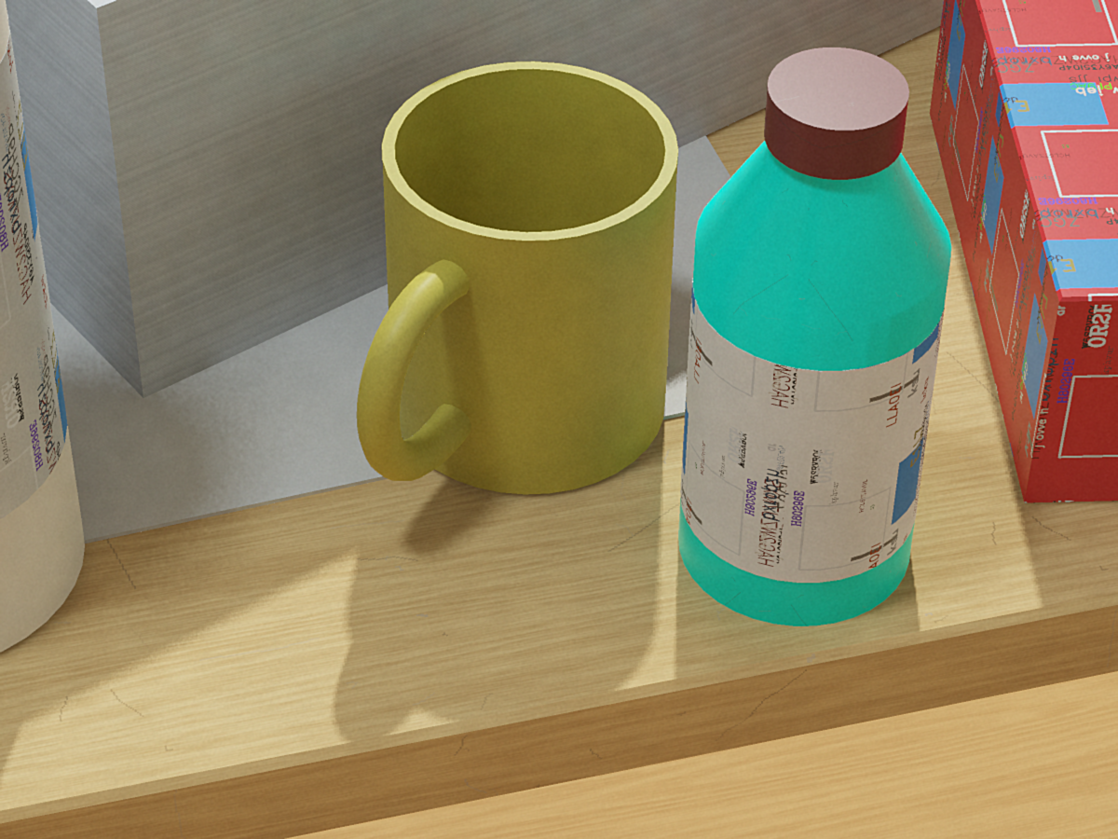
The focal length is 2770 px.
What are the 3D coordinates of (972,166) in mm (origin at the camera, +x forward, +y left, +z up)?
(746, -111, 68)

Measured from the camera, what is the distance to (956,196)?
770 millimetres

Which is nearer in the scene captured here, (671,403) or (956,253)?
(671,403)

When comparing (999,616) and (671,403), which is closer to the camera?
(999,616)

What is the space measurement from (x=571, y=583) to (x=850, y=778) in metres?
0.908

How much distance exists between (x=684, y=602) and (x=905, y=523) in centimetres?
5.6

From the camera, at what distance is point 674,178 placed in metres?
0.657

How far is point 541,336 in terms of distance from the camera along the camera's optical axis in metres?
0.654

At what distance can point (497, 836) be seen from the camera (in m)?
1.514

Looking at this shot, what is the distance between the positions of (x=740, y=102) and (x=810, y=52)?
0.205 meters

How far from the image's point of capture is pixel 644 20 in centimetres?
75.4

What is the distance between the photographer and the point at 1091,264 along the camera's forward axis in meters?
0.654

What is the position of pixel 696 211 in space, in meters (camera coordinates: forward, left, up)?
(0.773, -0.038, 0.058)

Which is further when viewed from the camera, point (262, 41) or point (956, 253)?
point (956, 253)

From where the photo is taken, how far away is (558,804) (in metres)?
1.531

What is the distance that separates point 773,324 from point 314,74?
6.06 inches

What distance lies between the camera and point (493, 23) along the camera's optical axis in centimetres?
71.8
